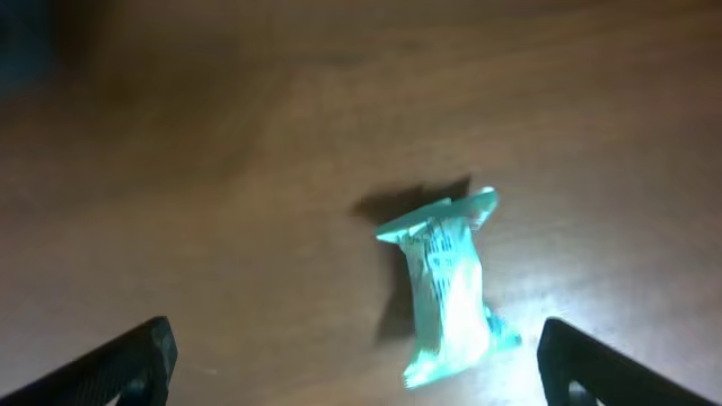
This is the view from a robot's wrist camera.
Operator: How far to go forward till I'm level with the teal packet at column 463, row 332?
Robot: Something like 96 mm.
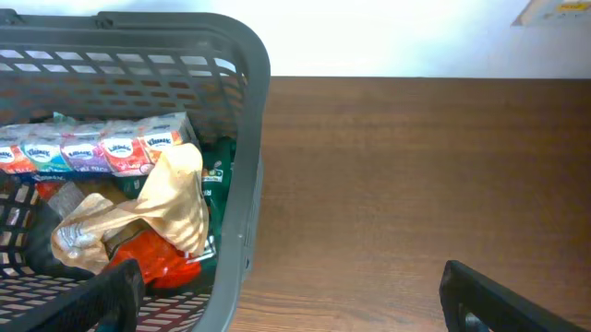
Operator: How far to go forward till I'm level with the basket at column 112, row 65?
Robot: Something like 280 mm.
